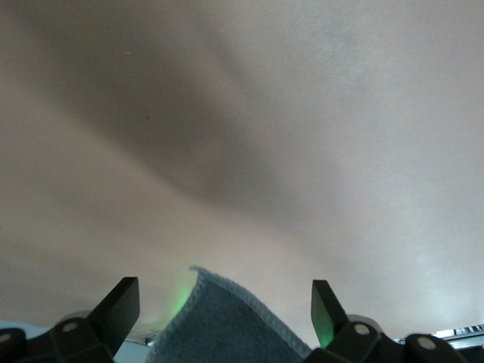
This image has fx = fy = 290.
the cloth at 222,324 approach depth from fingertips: 4 centimeters.
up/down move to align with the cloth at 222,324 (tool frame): 4 centimeters down.
